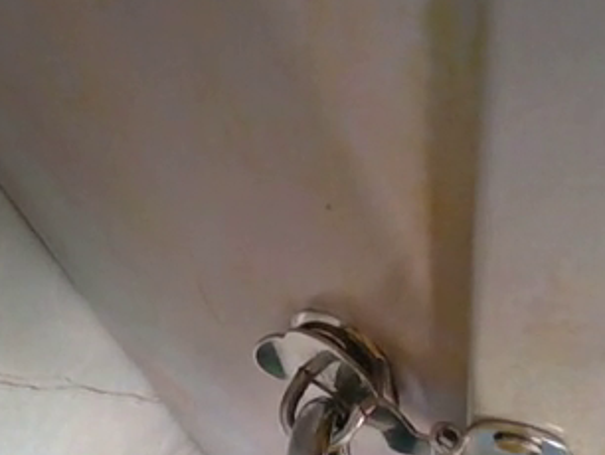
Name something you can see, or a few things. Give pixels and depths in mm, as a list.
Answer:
- hasp (331, 359): 93 mm

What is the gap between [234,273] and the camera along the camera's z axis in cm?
9.7

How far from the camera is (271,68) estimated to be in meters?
0.065

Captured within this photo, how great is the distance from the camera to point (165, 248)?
0.332 feet

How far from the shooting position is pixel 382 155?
65 mm

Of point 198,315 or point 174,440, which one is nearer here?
point 198,315

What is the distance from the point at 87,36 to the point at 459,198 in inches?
1.47

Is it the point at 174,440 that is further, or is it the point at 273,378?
the point at 174,440

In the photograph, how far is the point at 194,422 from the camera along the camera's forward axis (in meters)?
0.165

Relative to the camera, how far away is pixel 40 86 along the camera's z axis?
84 millimetres

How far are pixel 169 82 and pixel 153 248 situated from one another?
35 millimetres

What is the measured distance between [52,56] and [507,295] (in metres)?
0.050

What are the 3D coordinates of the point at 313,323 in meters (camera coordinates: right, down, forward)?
(0.001, 0.012, 0.094)

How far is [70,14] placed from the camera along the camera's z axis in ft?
0.237

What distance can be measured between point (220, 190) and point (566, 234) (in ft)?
0.122

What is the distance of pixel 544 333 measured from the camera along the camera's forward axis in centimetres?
7.2

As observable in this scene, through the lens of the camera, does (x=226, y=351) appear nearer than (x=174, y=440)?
Yes

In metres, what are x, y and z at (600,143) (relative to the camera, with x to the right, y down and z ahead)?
(0.020, -0.006, 0.053)
